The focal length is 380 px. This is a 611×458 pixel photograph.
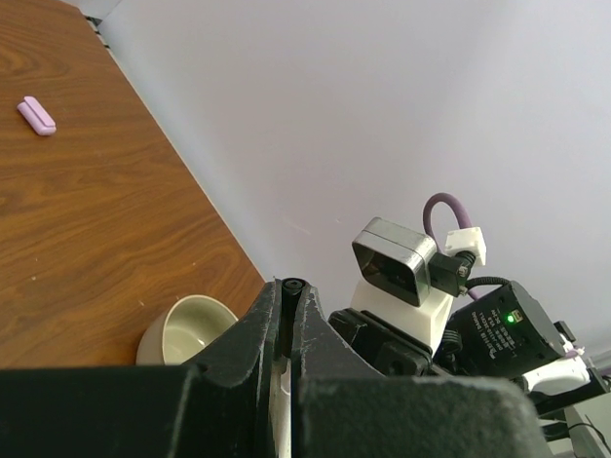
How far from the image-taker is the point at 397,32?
616mm

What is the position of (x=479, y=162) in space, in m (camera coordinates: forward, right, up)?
(0.629, 0.292, 0.112)

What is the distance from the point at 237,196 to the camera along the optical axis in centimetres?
77.0

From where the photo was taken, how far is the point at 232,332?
96 mm

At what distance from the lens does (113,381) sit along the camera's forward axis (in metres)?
0.033

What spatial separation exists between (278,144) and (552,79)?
0.459 metres

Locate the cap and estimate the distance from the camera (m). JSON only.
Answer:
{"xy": [289, 286], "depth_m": 0.138}

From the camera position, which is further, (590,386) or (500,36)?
(500,36)

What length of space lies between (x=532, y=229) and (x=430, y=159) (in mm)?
209

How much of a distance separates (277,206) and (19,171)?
426 mm

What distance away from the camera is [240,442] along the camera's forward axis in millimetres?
56

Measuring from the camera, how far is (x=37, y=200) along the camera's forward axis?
41.3 centimetres

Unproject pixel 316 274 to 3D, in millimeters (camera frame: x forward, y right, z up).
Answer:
(770, 22, -92)

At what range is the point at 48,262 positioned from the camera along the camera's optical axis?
0.386 meters

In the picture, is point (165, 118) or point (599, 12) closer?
point (599, 12)

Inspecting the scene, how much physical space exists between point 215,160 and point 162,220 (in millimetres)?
230

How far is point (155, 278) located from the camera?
49.8 centimetres

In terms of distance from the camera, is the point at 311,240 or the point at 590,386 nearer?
the point at 590,386
